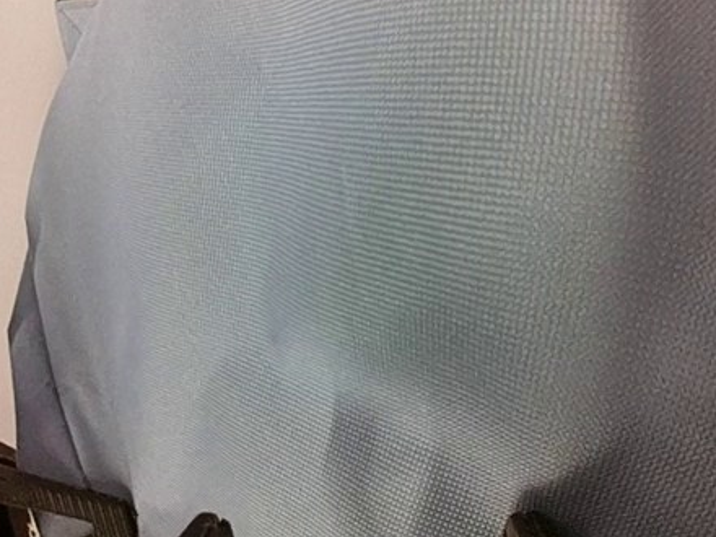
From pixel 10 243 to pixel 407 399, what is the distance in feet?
1.398

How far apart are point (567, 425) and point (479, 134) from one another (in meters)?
0.052

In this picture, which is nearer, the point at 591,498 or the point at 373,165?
the point at 591,498

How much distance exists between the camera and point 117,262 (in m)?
0.185

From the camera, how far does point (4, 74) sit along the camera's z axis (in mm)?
379

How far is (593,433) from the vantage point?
0.083m

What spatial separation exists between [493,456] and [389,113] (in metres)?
0.067

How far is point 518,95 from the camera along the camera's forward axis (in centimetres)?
8.9

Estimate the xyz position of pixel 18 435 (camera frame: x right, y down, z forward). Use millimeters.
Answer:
(-136, 67, 191)

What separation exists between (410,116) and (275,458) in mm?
85

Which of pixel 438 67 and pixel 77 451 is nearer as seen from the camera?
pixel 438 67

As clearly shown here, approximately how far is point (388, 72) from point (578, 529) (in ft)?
0.300

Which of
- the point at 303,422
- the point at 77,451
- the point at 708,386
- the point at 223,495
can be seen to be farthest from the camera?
the point at 77,451

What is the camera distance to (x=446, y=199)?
0.322 feet

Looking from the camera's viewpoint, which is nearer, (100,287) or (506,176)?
(506,176)

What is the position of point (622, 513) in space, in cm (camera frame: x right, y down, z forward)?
(4.3, 4.1, 8.0)

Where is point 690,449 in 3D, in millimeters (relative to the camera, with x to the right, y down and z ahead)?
(51, 28, 73)

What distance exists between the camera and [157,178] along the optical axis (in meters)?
0.167

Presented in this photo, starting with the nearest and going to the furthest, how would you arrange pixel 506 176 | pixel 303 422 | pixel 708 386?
pixel 708 386
pixel 506 176
pixel 303 422

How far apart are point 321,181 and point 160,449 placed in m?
0.105

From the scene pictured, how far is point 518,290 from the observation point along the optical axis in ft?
0.297

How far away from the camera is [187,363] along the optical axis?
153mm

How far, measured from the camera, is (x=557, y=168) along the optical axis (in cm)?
8.6
